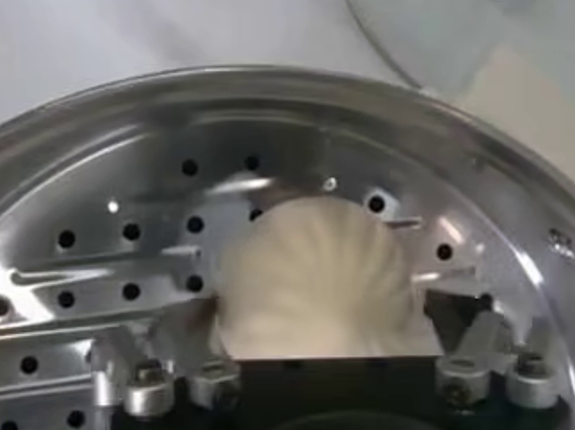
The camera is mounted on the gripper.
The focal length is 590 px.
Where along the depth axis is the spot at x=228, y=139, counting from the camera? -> approximately 0.259 m
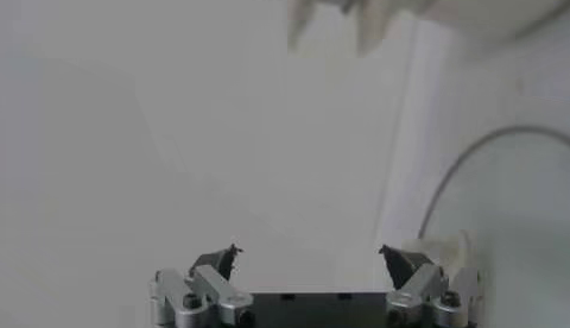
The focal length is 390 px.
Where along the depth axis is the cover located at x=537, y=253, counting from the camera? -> approximately 0.268 m
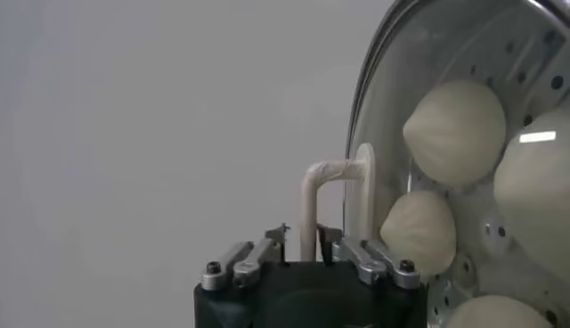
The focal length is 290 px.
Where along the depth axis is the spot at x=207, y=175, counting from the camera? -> approximately 0.495 m
